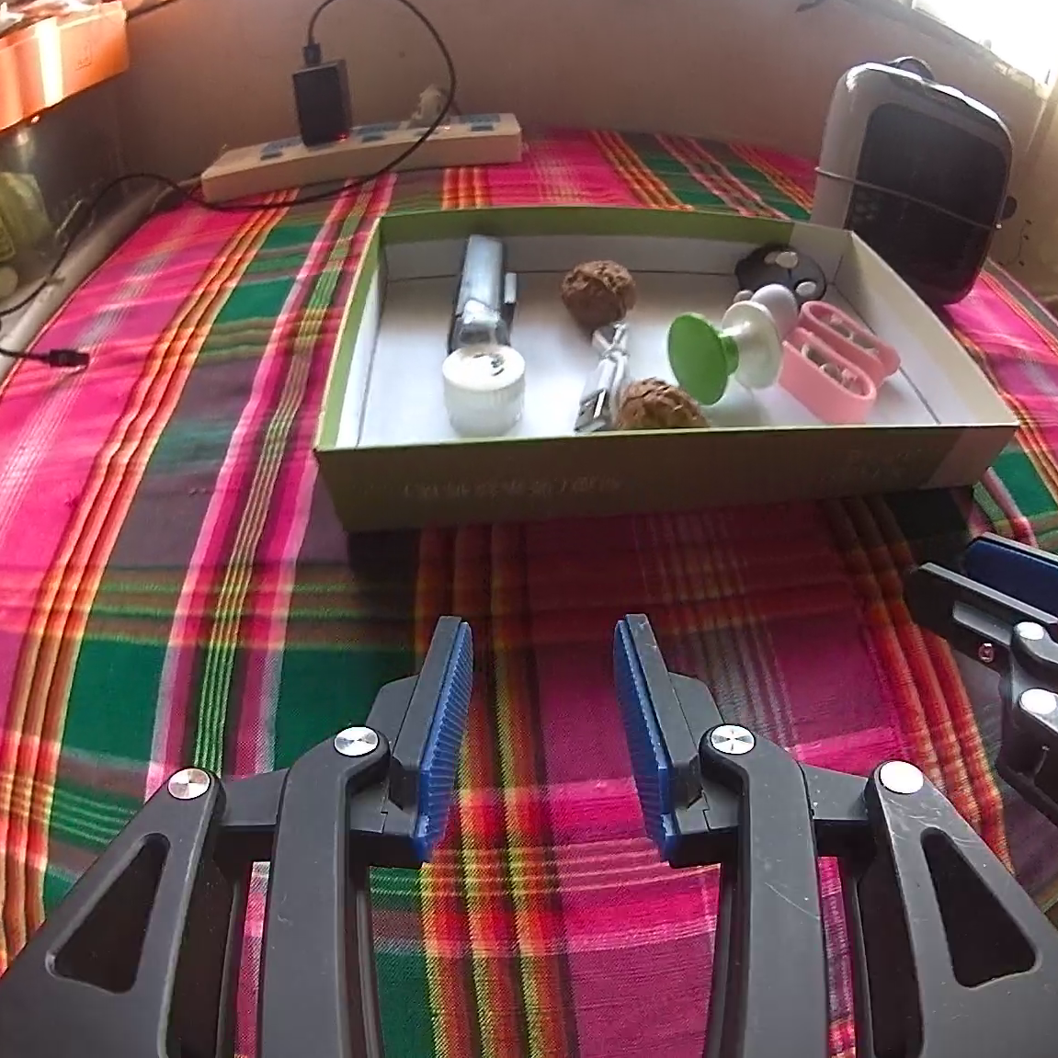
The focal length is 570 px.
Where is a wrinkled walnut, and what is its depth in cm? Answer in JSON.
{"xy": [596, 292], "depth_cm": 21.1}
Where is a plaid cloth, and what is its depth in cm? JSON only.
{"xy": [136, 586], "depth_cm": 14.3}
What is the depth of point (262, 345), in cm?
22.0
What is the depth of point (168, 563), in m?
0.150
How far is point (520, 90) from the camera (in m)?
0.427
